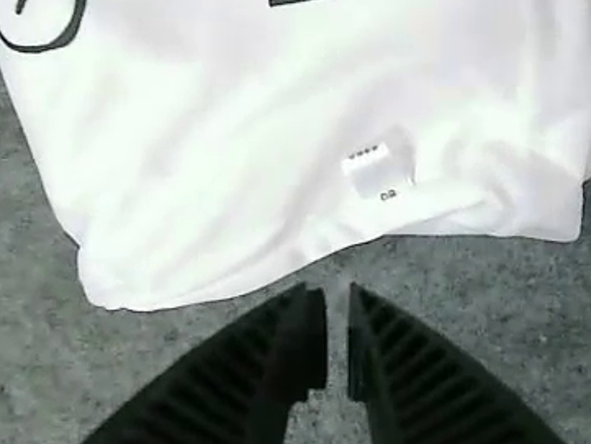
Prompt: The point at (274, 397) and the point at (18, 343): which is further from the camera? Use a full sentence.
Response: In terms of distance to the camera, between the point at (274, 397) and the point at (18, 343) the larger belongs to the point at (18, 343).

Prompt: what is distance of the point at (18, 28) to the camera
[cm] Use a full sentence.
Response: The z-distance from the camera to the point at (18, 28) is 19.3 cm.

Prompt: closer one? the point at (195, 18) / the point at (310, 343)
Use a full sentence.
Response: Between the point at (195, 18) and the point at (310, 343), the one closer to the camera is the point at (310, 343).

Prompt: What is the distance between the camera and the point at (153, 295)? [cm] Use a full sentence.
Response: The point at (153, 295) sits 20.8 cm from the camera.

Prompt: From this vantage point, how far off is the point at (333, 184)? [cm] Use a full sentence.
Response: In camera coordinates, the point at (333, 184) has a depth of 19.4 cm.

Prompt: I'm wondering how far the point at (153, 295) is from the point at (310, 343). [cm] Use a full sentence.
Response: The estimated distance from the point at (153, 295) to the point at (310, 343) is 9.3 cm.

